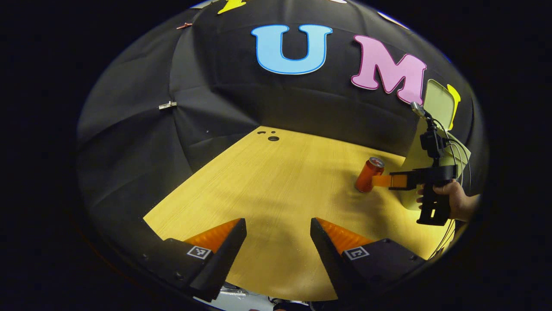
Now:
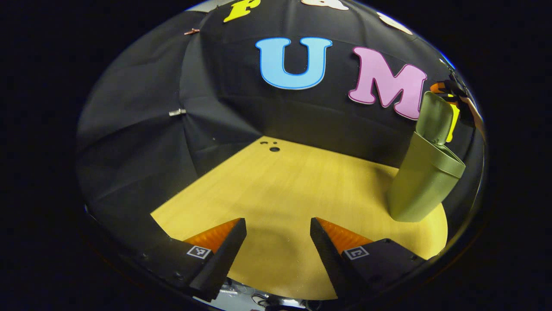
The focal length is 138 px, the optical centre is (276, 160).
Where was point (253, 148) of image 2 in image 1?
[250, 139]
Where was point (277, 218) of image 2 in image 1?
[283, 215]
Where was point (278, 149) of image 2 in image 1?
[277, 138]
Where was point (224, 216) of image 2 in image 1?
[223, 215]
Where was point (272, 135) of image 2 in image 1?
[270, 125]
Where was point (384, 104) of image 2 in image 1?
[388, 90]
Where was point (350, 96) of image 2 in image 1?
[353, 82]
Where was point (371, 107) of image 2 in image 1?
[375, 93]
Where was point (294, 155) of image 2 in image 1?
[294, 144]
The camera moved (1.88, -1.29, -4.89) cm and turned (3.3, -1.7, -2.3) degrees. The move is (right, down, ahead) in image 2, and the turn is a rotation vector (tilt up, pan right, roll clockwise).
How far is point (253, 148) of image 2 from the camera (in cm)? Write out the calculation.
In image 1: (250, 139)
Lens distortion: small
With the camera's turn undone = (250, 139) rotated by (-3.3, 1.7, 2.3) degrees = (255, 146)
Shift in x = 255 - 253 = 2 px, too small to triangulate
Estimated depth ≈ 72.3 cm
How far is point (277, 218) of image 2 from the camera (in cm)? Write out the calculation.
In image 1: (283, 215)
Lens distortion: too large to triangulate
Estimated depth ≈ 34.8 cm
